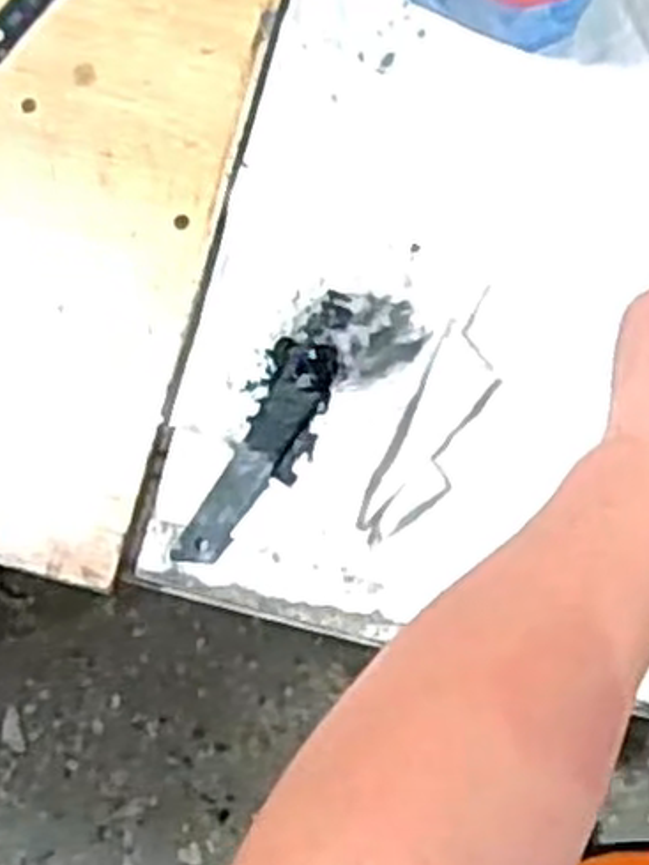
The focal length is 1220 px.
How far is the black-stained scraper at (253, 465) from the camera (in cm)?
49.3
